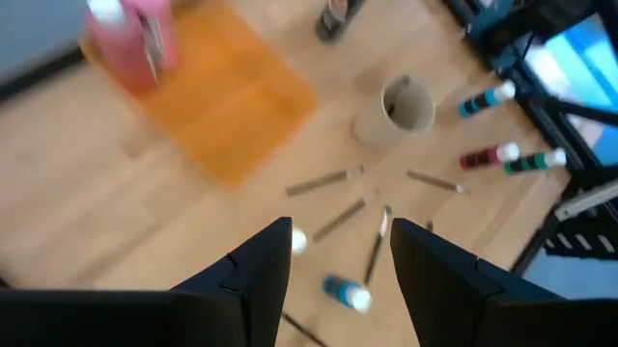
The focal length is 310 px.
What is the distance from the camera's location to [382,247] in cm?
51.9

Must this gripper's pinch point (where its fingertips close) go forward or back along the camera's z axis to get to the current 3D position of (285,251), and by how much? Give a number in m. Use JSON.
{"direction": "back", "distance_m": 0.019}

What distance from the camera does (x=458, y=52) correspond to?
641 mm

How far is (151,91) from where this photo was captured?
1.454ft

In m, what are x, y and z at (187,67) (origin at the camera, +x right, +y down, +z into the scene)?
(-0.185, -0.162, 0.464)

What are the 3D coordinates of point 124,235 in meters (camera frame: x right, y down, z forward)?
(-0.246, 0.078, 0.407)

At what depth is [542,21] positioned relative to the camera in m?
0.538

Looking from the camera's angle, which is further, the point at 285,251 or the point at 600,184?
the point at 600,184

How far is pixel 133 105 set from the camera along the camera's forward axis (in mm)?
433

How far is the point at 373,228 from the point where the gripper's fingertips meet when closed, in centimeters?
42.5

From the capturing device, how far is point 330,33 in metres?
0.519

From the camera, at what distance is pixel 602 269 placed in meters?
1.889

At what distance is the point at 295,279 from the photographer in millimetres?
467

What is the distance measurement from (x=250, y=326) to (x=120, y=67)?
41.5 centimetres

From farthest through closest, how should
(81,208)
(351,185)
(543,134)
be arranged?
(543,134) > (351,185) > (81,208)

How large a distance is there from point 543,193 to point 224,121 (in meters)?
0.661

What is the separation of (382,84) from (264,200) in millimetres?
304

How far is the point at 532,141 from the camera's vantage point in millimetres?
670

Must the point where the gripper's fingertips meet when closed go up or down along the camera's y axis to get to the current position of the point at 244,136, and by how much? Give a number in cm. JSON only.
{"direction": "up", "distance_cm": 8.0}

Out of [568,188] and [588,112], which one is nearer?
[588,112]

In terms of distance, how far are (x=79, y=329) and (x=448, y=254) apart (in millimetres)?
72

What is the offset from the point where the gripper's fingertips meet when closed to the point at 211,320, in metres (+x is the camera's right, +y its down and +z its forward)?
(-0.024, 0.001, -0.066)

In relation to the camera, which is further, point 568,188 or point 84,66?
point 568,188

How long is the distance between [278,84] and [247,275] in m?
0.475

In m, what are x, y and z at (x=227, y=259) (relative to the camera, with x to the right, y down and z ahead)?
(-0.020, 0.019, 0.072)

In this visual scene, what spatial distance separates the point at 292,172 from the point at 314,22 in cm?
27.0

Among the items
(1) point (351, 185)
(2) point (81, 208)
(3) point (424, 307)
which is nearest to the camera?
(3) point (424, 307)
